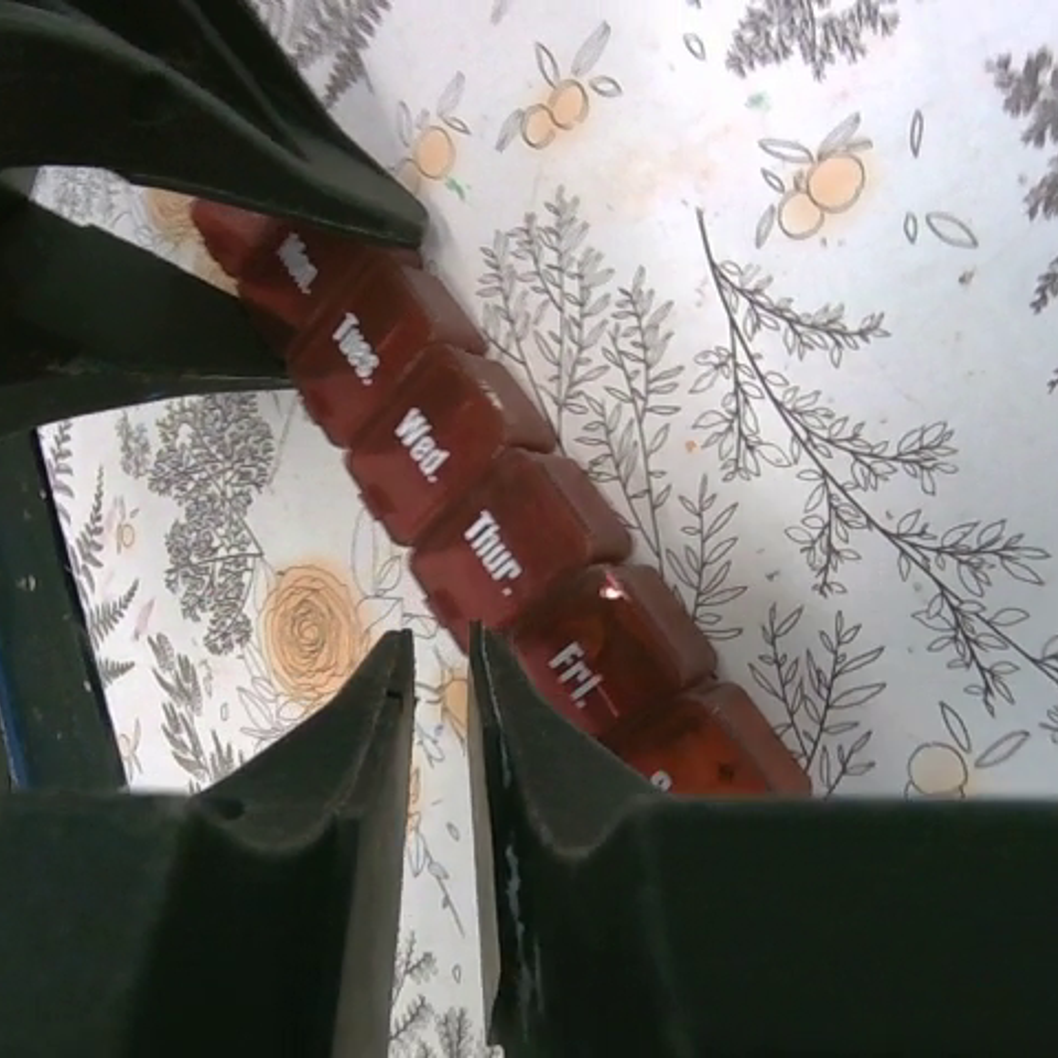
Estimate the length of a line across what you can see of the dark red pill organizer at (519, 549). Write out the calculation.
Actual size ≈ 4.0 cm
Opposite edges: (409, 566), (563, 454)
Apparent size = sqrt((563 - 409)^2 + (566 - 454)^2) = 190 px
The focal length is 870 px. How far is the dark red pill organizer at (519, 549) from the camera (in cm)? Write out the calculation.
Distance from the camera = focal length * actual size / apparent size = 870 * 4.0 / 190 = 18.3 cm
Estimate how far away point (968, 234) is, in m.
0.141
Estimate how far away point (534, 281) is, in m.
0.192
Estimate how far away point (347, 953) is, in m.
0.065
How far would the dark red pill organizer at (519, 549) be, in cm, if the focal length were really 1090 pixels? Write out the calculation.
Distance from the camera = focal length * actual size / apparent size = 1090 * 4.0 / 190 = 22.9 cm
